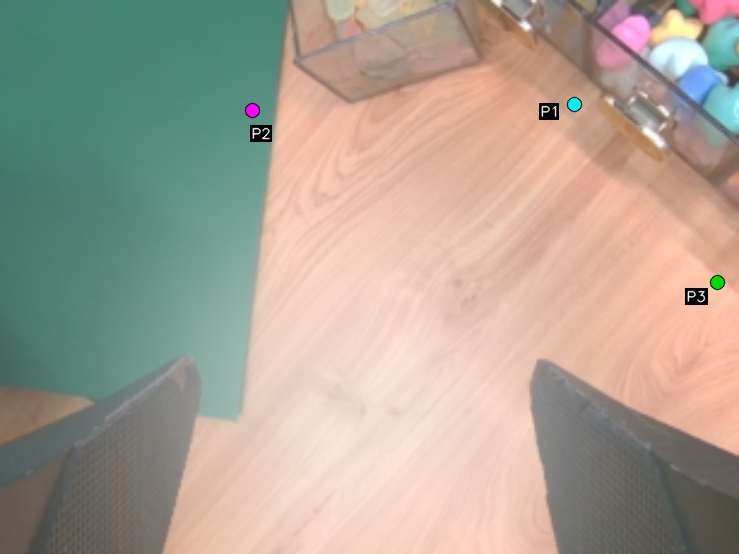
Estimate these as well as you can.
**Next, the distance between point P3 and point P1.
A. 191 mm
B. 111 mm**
B.

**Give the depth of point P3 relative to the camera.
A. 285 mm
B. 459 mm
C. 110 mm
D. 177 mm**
A.

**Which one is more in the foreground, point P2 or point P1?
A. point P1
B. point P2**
A.

